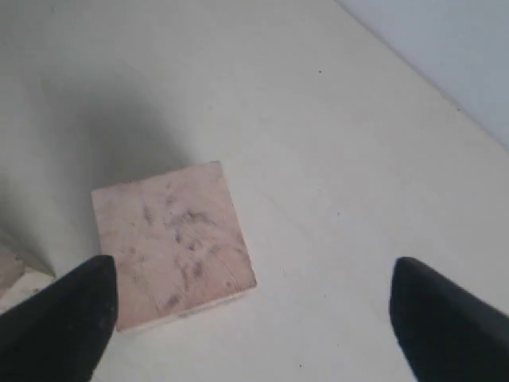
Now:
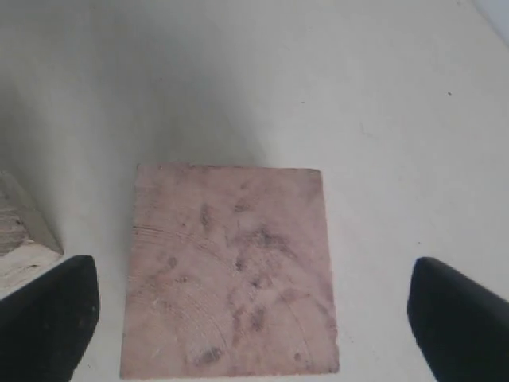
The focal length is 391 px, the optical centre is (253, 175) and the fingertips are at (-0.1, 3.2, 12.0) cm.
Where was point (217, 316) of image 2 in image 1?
[171, 275]
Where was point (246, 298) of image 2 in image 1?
[187, 258]
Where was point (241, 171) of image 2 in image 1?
[164, 176]
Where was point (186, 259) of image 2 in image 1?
[141, 245]
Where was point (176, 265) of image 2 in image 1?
[135, 252]
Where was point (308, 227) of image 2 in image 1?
[219, 201]
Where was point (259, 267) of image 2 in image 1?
[191, 237]
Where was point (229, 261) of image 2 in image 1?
[170, 239]
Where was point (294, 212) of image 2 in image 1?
[207, 194]
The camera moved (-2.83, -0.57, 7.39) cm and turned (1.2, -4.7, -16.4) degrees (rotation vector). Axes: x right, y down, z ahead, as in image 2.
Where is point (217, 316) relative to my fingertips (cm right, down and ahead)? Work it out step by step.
Match in image 1: (171, 275)
Lens distortion: small
Without the rotation = (171, 275) rotated by (-1.2, 4.7, 16.4) degrees = (178, 259)
Parallax in y = 259 − 316 = -57 px
Pixels from centre = 259 − 175 = 84 px
Depth = (focal length × move down − pixels from centre × move ahead) / parallax = (391 × (-0.57) − 84 × 7.39) / (-57) = (-222.87 − 620.76) / (-57) = -843.63 / (-57) = 14.8 cm
Right of the camera = (x − centre x) × depth / focal length = (217 − 253) × 14.8 / 391 = -1.4 cm
Down from the camera = (y − centre y) × depth / focal length = (316 − 175) × 14.8 / 391 = 5.3 cm
From the fingertips = (right, down, depth) − fingertips = (-1.4, 5.3, 14.8) − (-0.1, 3.2, 12.0) = (-1.3, 2.1, 2.8) cm
Between the fingers? no
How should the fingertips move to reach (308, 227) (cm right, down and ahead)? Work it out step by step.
Match in image 1: (219, 201)
Lens distortion: small
Without the rotation = (219, 201) rotated by (-1.2, 4.7, 16.4) degrees = (244, 203)
Parallax in x = 244 − 308 = -64 px
Pixels from centre = 244 − 253 = -9 px
Depth = (focal length × move right − pixels from centre × move ahead) / parallax = (391 × (-2.83) − (-9) × 7.39) / (-64) = (-1106.53 − (-66.51)) / (-64) = -1040.02 / (-64) = 16.3 cm
Right of the camera = (x − centre x) × depth / focal length = (308 − 253) × 16.3 / 391 = 2.3 cm
Down from the camera = (y − centre y) × depth / focal length = (227 − 175) × 16.3 / 391 = 2.2 cm
From the fingertips = (right, down, depth) − fingertips = (2.3, 2.2, 16.3) − (-0.1, 3.2, 12.0) = (2.4, -1.0, 4.3) cm
Between the fingers? no
